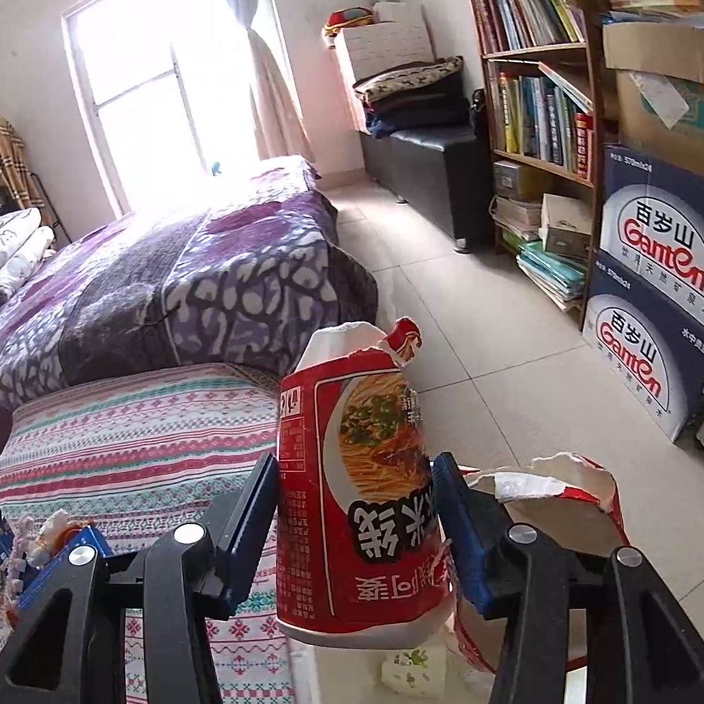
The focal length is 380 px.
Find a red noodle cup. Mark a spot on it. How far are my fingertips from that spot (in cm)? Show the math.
Where the fingertips would meet: at (360, 473), depth ≈ 12.9 cm
Red noodle cup: at (362, 578), depth ≈ 9.1 cm
Ahead = object depth − fingertip depth = 9.1 − 12.9 = -3.8 cm
Right of the fingertips ≈ 0.0 cm
Down from the fingertips ≈ 2.0 cm
Distance = √(ahead² + right² + down²) = √((-3.8)² + 0.0² + 2.0²) = 4.3 cm
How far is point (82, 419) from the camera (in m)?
0.479
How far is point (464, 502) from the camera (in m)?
0.090
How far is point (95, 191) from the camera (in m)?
2.022
